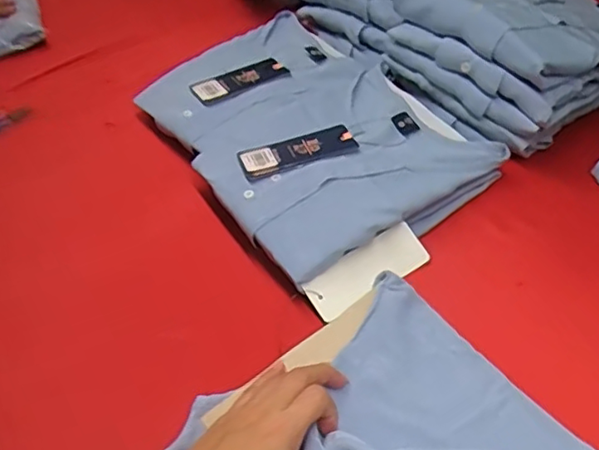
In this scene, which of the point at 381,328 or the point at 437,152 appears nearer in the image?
the point at 381,328

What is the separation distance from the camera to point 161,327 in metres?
0.722

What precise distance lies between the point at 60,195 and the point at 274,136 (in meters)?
0.270

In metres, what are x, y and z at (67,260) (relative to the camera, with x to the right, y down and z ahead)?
(-0.264, 0.040, 0.686)

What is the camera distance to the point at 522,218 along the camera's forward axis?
583 millimetres

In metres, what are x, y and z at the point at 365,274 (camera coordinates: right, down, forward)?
(0.060, 0.045, 0.545)

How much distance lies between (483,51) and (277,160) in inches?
9.23

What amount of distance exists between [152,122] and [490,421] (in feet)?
1.703

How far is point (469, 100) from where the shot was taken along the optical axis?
0.648 metres

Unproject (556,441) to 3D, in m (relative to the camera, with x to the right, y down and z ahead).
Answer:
(0.183, 0.154, 0.430)

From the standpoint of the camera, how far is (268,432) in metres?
0.411

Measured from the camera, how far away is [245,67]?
775 millimetres

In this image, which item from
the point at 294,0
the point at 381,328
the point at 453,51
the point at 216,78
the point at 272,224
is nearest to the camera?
the point at 381,328

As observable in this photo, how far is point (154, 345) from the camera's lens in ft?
2.371

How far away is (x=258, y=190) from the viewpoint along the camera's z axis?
0.594m

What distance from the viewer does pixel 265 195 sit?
0.592 m

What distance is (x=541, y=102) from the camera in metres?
0.587

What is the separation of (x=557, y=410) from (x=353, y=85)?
1.360ft

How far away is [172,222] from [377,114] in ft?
0.847

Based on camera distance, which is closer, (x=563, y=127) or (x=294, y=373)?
(x=294, y=373)

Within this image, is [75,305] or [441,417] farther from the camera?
[75,305]

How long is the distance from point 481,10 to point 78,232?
0.499 meters

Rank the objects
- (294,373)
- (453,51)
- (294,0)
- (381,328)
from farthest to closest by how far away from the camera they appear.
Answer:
(294,0) → (453,51) → (381,328) → (294,373)
